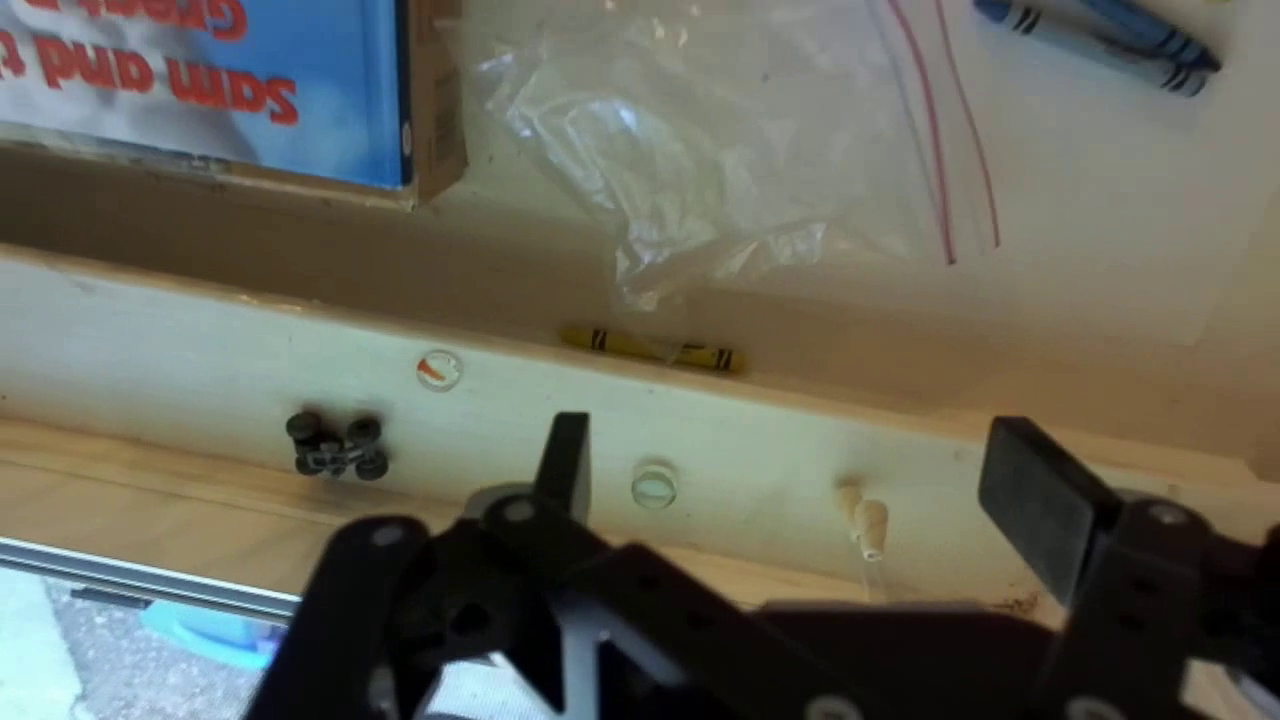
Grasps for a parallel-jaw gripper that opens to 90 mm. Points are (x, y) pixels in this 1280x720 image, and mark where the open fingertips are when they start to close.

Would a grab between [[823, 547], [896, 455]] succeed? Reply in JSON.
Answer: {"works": true}

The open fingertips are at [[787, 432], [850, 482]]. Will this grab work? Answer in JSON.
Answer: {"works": false, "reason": "finger_hits_object"}

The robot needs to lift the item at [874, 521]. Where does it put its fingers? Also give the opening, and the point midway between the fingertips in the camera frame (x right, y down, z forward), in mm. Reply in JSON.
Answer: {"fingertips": [[824, 459], [895, 541]], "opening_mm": 52, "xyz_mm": [86, 55, 291]}

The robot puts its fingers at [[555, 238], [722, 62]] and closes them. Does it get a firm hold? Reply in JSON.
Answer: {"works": true}

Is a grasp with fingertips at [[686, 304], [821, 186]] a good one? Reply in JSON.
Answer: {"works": false, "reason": "slips"}

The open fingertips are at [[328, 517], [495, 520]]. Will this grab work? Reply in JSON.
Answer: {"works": false, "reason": "misses"}

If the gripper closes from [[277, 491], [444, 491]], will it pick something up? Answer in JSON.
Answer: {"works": false, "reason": "misses"}

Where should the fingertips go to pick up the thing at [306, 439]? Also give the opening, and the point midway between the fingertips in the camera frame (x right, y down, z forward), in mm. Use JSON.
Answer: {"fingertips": [[276, 434], [404, 439]], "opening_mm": 56, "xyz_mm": [-126, 31, 306]}

